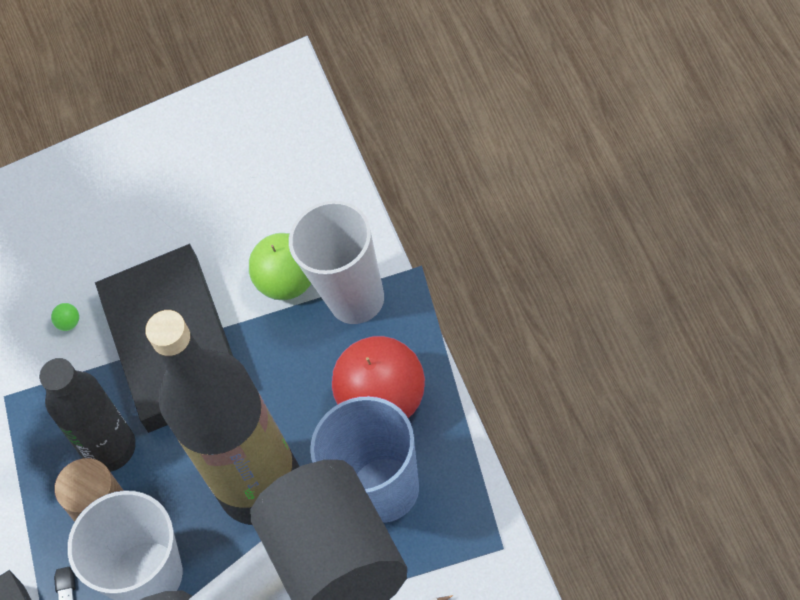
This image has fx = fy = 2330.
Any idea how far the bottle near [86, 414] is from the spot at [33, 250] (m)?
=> Close to 0.27 m.
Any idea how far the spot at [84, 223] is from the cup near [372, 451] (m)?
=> Close to 0.39 m.
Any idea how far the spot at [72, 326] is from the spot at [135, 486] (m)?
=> Close to 0.17 m.
